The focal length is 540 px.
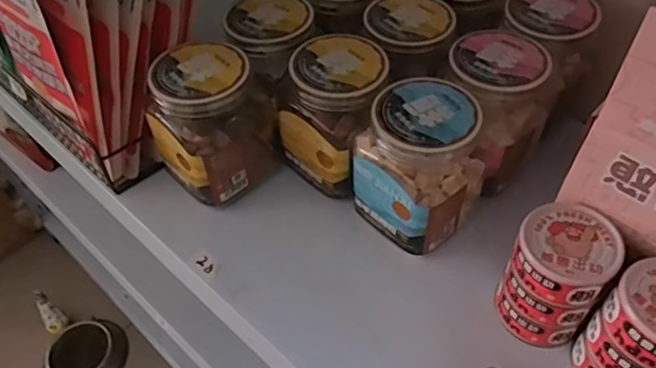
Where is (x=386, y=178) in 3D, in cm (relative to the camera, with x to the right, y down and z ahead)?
(4.5, -0.4, 41.6)

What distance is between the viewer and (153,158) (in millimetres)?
521

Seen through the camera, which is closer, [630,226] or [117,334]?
[630,226]

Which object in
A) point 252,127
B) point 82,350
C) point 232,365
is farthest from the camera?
point 232,365

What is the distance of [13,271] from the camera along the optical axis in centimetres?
147.0

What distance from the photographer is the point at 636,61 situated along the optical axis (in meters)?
0.30

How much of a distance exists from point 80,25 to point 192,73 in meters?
0.09

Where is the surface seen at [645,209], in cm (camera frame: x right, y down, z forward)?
(20.4, 1.6, 34.5)

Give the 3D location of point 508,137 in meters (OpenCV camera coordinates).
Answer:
(0.150, -0.039, 0.449)

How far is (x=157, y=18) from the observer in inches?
17.73

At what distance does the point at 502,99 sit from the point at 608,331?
193 millimetres

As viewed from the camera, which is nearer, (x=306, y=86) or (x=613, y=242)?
(x=613, y=242)

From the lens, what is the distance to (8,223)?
1407mm

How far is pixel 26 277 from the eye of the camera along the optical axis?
1494 mm

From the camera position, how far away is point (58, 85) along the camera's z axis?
0.46 m

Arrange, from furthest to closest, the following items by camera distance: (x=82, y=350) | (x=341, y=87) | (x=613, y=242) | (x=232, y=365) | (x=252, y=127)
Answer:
(x=232, y=365)
(x=82, y=350)
(x=252, y=127)
(x=341, y=87)
(x=613, y=242)

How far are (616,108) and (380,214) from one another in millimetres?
194

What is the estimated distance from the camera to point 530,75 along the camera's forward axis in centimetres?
42.4

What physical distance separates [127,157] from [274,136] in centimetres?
14.0

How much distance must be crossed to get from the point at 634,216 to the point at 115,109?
16.36 inches

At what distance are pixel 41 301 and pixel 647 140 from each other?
1.33 metres

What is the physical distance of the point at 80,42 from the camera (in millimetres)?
433

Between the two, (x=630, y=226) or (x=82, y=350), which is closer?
(x=630, y=226)
